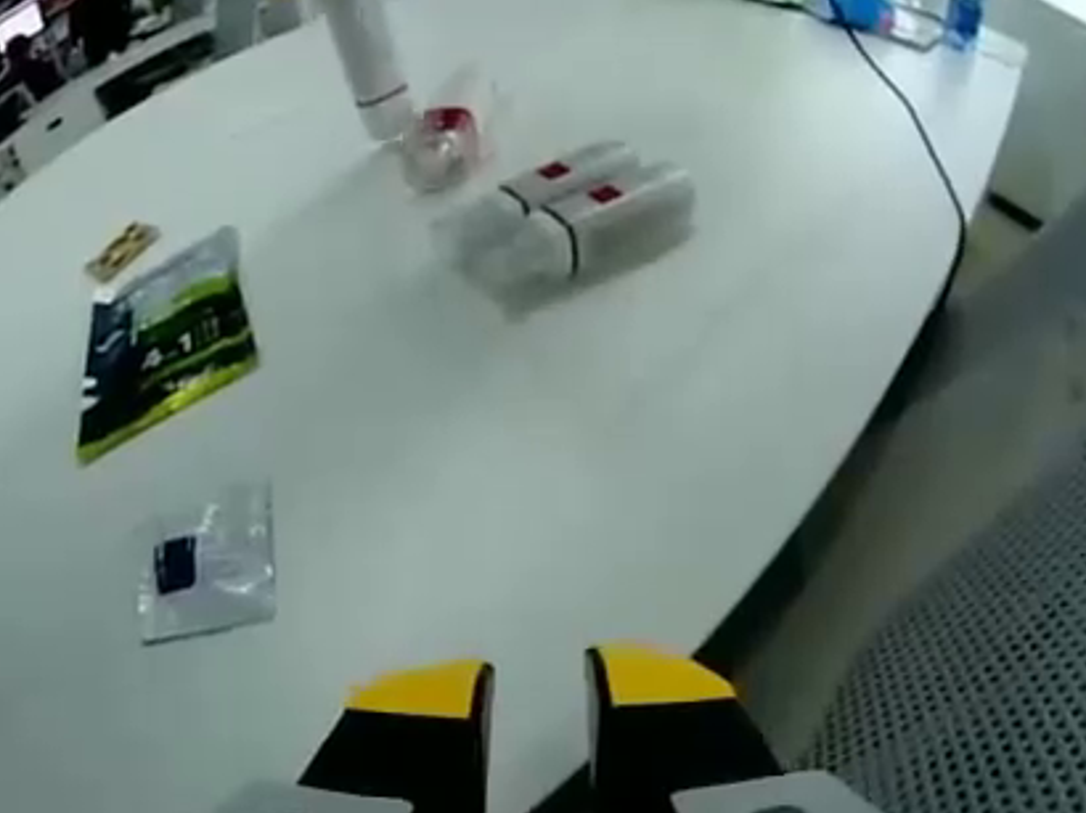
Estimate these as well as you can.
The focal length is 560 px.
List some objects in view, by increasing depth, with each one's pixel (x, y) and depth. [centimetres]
- clear plastic bag: [210, 568]; 17.8 cm
- white bottle: [597, 229]; 25.0 cm
- white bottle: [488, 221]; 25.9 cm

